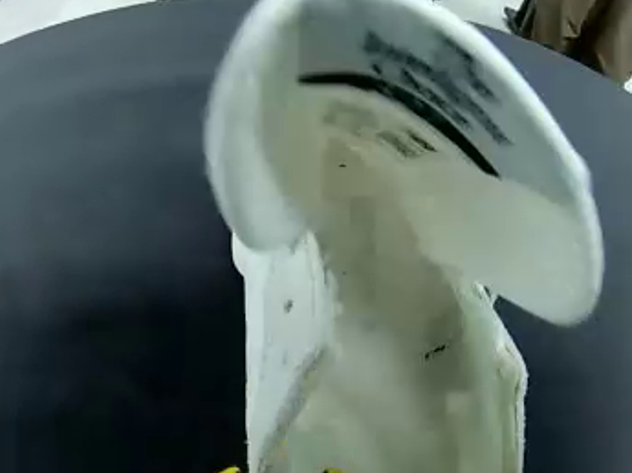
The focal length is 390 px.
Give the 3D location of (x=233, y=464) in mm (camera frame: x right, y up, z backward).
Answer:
(-37, -104, -152)

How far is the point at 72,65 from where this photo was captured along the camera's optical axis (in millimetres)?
270

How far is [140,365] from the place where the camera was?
0.554 ft

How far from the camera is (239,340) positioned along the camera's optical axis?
0.589 ft

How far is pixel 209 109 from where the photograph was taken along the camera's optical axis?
24.6 cm

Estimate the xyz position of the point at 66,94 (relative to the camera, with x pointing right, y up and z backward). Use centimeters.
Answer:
(-19.3, 12.7, -25.2)

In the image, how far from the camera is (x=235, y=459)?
0.505ft

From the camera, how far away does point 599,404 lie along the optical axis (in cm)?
18.1

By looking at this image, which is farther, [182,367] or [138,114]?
[138,114]

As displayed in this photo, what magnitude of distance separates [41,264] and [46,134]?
112 mm

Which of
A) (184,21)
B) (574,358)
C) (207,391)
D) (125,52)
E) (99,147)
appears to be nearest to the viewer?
(207,391)

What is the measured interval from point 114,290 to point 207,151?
100 mm

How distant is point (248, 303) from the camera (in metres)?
0.184

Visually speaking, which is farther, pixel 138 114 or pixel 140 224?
pixel 138 114

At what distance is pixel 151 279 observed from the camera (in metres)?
0.190

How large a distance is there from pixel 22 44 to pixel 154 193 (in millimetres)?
304

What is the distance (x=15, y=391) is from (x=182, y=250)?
0.417ft

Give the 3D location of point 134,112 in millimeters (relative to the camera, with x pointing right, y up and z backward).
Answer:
(-122, 93, -242)

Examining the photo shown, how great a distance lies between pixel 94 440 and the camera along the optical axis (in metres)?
0.149

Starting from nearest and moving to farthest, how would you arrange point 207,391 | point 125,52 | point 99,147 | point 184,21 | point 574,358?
point 207,391
point 574,358
point 99,147
point 125,52
point 184,21

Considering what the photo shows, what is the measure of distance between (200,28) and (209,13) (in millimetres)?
27

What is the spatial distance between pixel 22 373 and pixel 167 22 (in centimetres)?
30.4

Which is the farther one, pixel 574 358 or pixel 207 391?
pixel 574 358
